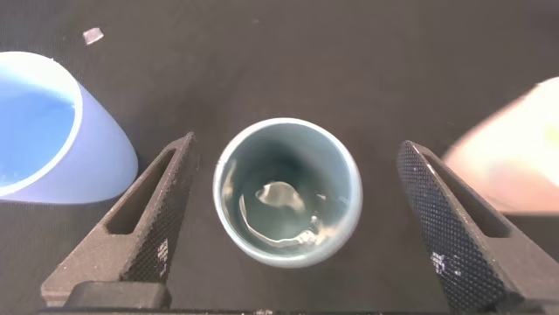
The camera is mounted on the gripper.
dist the surface at (x=304, y=116) to the teal cup at (x=287, y=202)? I need it in centimetres. 8.4 cm
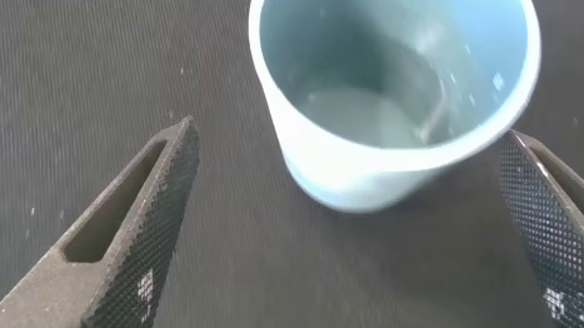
dist the surface at (x=75, y=209) to the surface at (x=555, y=113)? I need it in centimetres. 23.9 cm
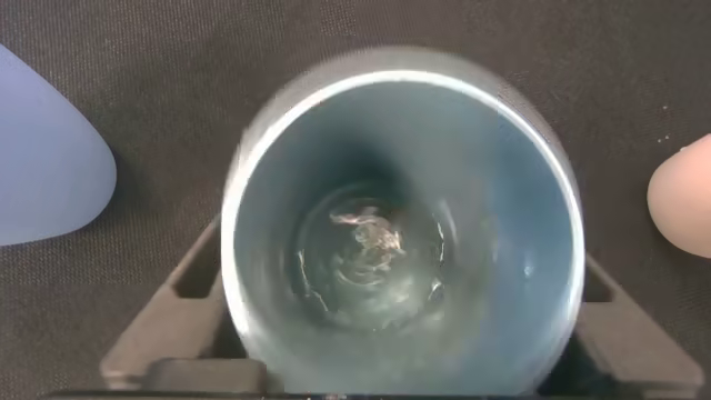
dist the cream cup at (x=683, y=195) to the surface at (x=249, y=38)? I need it in centimetres. 22.0 cm
